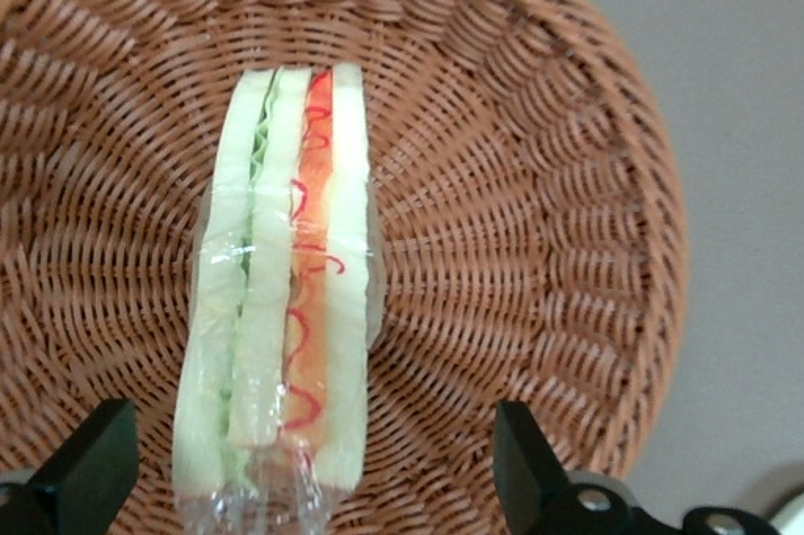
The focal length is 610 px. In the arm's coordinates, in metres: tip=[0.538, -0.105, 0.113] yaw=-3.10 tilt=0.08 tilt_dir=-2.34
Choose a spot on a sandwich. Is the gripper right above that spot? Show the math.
Sandwich: pixel (280, 303)
Where the gripper would land: (320, 410)
Offset right in the image ≈ -0.011 m
Offset up in the image ≈ 0.027 m
Image right, in the arm's axes = (cos(yaw), sin(yaw)) = (cos(-3.10), sin(-3.10)) = (-0.999, -0.042)
Image up, in the arm's axes = (-sin(yaw), cos(yaw)) = (0.042, -0.999)
Move = offset right × image right + offset up × image up = -0.011 × (-0.999, -0.042) + 0.027 × (0.042, -0.999) = (0.012, -0.027) m
New position = tip + move = (0.538, -0.105) + (0.012, -0.027) = (0.550, -0.132) m
Distance to move = √(0.012² + (-0.027)²) = 0.030 m
Lined up (within 0.02 m)? 0.030 ≥ 0.02, so no
